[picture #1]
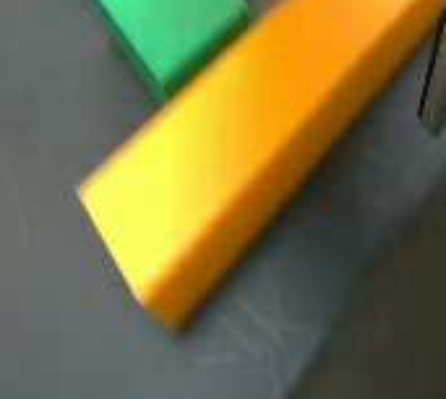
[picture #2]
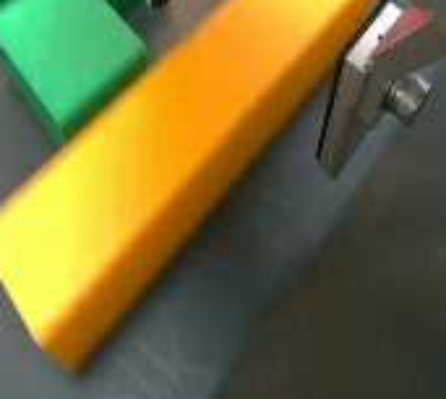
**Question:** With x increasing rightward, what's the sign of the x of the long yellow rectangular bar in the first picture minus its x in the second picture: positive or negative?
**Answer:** positive

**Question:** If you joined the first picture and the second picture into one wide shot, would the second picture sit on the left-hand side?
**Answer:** no

